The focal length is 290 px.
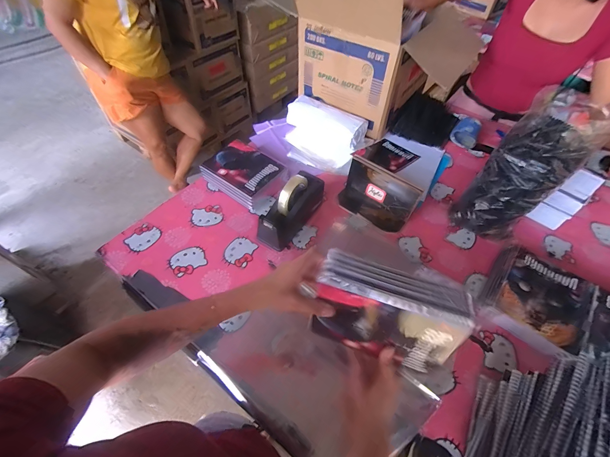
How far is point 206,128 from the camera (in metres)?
2.284

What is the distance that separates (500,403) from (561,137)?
0.485 meters

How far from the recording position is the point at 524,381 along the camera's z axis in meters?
0.475

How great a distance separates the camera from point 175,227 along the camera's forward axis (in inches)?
29.82

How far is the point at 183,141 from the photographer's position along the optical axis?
169.9cm

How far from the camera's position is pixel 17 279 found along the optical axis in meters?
1.288

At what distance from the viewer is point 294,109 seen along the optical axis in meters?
1.009

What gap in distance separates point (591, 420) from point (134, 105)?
1805mm

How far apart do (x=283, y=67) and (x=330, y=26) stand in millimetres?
1837

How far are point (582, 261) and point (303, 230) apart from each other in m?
0.721

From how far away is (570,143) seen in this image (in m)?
0.523

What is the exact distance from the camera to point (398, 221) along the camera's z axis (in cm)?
76.8

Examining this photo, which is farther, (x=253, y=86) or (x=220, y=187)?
(x=253, y=86)

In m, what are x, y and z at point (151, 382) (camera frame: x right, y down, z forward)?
(-0.714, 0.720, 1.332)

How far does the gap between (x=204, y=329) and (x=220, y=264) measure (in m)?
0.290

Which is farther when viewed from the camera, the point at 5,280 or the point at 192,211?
the point at 5,280

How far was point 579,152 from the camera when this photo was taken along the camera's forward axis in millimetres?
531

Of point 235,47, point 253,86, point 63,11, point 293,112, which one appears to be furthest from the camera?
point 253,86

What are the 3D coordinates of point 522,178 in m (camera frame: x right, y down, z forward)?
(0.458, -0.106, 0.601)

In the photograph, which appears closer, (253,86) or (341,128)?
(341,128)

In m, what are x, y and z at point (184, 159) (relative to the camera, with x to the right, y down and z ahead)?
(-0.749, -0.430, 1.773)

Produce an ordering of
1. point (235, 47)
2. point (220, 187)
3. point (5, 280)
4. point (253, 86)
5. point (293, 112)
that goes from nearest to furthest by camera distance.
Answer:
point (220, 187), point (293, 112), point (5, 280), point (235, 47), point (253, 86)

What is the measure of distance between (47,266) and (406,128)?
2178 millimetres
